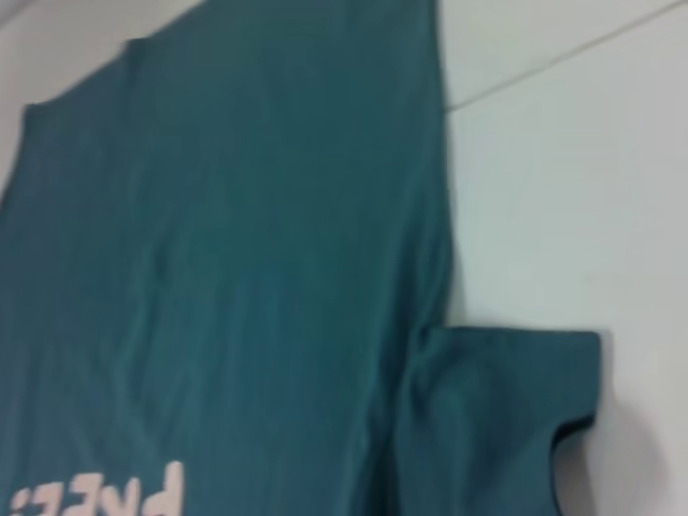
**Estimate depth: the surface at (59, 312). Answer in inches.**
21.2 in

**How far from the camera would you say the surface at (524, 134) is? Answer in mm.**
348 mm

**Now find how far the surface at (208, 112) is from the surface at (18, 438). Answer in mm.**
293 mm

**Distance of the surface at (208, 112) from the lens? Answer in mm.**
550 mm

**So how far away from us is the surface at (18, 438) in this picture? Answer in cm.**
48.9 cm

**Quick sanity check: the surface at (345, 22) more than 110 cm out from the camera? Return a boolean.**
False

